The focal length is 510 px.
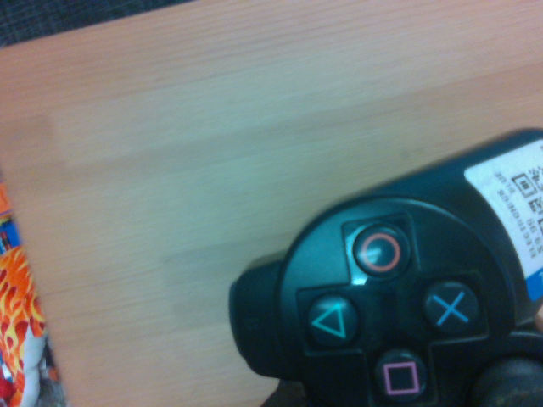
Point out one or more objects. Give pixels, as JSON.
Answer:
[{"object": "gamepad", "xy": [390, 315]}]

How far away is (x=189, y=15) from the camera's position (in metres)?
0.25

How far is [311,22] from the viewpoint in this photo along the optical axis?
0.24 metres

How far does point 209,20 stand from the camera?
24.6cm

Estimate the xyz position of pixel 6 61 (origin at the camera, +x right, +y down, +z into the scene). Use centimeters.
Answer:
(-13.0, -6.7, 25.3)

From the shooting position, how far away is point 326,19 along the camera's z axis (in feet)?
0.79

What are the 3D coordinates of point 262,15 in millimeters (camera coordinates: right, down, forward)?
(-5, -87, 244)

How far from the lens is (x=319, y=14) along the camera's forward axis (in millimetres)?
242

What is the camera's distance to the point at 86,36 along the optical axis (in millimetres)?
250

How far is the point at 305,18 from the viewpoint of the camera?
0.796 ft

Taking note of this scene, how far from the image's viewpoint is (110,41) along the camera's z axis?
0.819 ft
